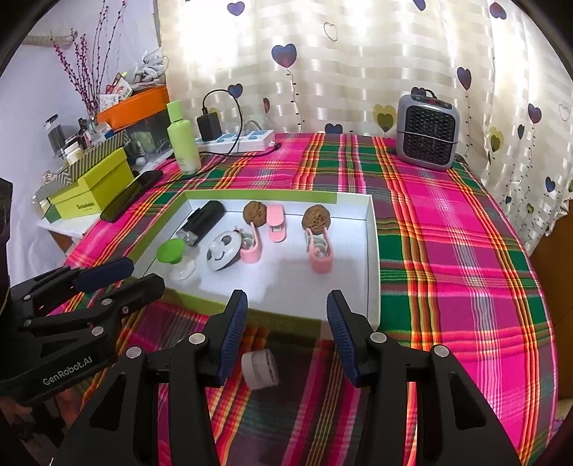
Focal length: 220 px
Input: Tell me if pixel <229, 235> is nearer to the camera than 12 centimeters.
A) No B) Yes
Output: A
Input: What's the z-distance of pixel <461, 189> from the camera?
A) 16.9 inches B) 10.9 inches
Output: B
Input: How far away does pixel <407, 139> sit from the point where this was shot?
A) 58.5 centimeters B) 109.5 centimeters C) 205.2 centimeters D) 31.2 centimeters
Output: D
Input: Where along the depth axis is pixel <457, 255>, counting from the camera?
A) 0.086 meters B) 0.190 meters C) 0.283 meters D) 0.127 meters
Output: B
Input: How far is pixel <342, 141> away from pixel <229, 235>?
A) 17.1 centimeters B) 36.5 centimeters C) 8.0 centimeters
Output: B
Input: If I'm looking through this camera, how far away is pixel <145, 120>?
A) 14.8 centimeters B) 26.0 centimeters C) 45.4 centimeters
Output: C
